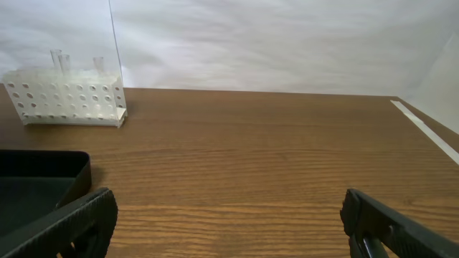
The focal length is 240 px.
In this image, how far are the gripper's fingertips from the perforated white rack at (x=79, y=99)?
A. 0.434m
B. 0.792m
A.
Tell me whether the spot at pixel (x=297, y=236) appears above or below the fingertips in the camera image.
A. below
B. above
A.
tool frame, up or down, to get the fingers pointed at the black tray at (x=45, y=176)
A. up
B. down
B.
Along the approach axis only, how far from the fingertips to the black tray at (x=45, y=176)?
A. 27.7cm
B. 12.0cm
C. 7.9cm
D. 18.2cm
D.
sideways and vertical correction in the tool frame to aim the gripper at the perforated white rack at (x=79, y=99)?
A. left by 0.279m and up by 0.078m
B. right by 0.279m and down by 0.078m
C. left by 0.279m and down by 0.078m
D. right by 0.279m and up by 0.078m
C.
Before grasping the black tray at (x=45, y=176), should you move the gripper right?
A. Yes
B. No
B.
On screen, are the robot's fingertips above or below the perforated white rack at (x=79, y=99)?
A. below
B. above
A.
